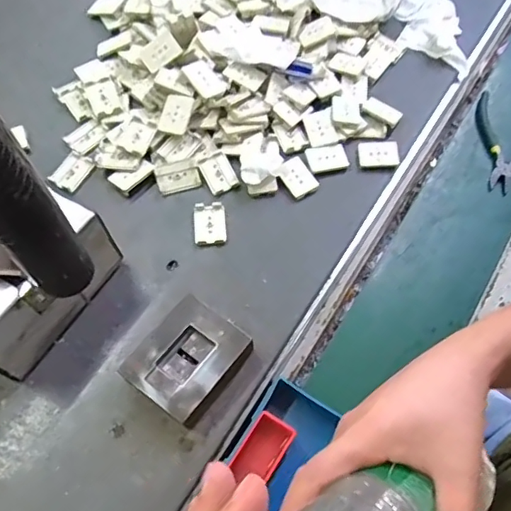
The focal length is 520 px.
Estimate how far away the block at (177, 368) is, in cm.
40.2
